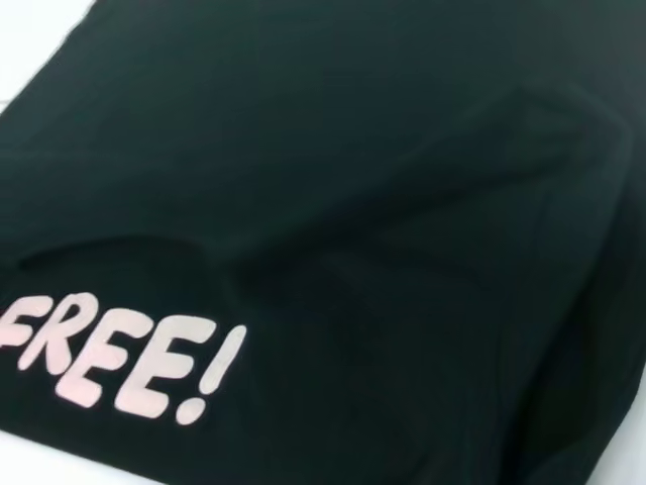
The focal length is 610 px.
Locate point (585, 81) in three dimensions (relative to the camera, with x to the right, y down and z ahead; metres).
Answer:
(0.137, -0.087, 0.330)

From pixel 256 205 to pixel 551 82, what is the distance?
17.7cm

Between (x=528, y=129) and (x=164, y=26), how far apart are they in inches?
14.29

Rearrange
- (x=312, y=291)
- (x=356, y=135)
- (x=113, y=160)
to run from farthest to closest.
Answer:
(x=113, y=160), (x=356, y=135), (x=312, y=291)

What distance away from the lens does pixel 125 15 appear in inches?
23.26

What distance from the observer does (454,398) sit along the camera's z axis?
0.244 metres

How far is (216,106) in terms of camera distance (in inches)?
17.28

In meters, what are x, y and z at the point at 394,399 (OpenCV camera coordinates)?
(0.027, 0.064, 0.252)

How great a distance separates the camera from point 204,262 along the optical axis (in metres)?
0.336

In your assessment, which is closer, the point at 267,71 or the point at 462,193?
the point at 462,193

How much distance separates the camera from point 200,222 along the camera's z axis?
0.362 metres

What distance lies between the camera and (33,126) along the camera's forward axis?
1.685 ft

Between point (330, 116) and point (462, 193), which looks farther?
point (330, 116)

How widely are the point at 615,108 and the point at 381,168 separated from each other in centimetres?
12.1

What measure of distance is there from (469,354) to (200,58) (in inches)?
13.61

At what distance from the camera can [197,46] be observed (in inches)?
19.83

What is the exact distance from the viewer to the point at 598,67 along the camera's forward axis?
334 millimetres

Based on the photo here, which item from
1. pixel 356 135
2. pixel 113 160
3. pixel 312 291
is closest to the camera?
pixel 312 291

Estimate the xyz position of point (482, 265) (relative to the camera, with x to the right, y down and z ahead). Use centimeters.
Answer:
(7.0, 1.0, 28.0)

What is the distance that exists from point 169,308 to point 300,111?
15.8 centimetres

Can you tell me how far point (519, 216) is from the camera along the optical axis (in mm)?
290

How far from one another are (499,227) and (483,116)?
0.256 ft

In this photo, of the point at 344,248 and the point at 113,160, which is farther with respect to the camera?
the point at 113,160
